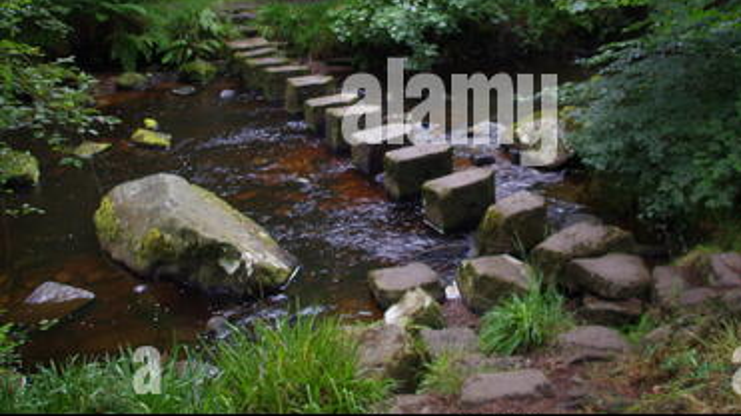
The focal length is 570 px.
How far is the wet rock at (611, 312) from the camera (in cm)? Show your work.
Edges: (579, 308), (643, 312)
Actual size ≈ 36.4 cm
Apparent size = √((643 − 579)² + (312 − 308)²) = 64 px
Distance from the camera = focal length × actual size / apparent size = 570 × 36.4 / 64 = 324.2 cm
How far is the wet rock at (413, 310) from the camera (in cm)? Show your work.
Edges: (383, 316), (442, 313)
Actual size ≈ 35.6 cm
Apparent size = √((442 − 383)² + (316 − 313)²) = 59 px
Distance from the camera = focal length × actual size / apparent size = 570 × 35.6 / 59 = 343.9 cm
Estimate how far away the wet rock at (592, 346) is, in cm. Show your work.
Edges: (556, 346), (626, 338)
Actual size ≈ 34.4 cm
Apparent size = √((626 − 556)² + (346 − 338)²) = 70 px
Distance from the camera = focal length × actual size / apparent size = 570 × 34.4 / 70 = 280.1 cm
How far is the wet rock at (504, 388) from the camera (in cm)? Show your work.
Edges: (460, 392), (549, 380)
Actual size ≈ 35.5 cm
Apparent size = √((549 − 460)² + (392 − 380)²) = 90 px
Distance from the camera = focal length × actual size / apparent size = 570 × 35.5 / 90 = 224.8 cm
